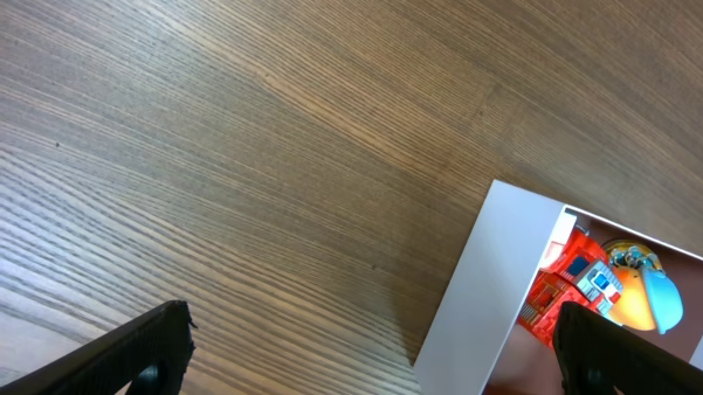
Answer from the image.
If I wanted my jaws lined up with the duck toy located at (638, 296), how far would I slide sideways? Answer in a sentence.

The side-to-side move that centers the gripper on the duck toy located at (638, 296) is 20.1 centimetres right.

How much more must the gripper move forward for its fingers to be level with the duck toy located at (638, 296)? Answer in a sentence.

The forward distance from the fingertips along the gripper's axis to the duck toy located at (638, 296) is 15.1 centimetres.

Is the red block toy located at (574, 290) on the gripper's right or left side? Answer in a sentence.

Measured against the claw, the red block toy located at (574, 290) lies right.

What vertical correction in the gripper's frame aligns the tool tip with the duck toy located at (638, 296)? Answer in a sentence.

In the tool frame, the vertical correction needed to align with the duck toy located at (638, 296) is 13.1 centimetres down.

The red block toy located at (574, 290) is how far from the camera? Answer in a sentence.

The red block toy located at (574, 290) is at a depth of 28.2 centimetres.

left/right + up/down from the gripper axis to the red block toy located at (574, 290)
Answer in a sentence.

The alignment correction needed for the red block toy located at (574, 290) in gripper coordinates is 14.9 centimetres right and 12.2 centimetres down.

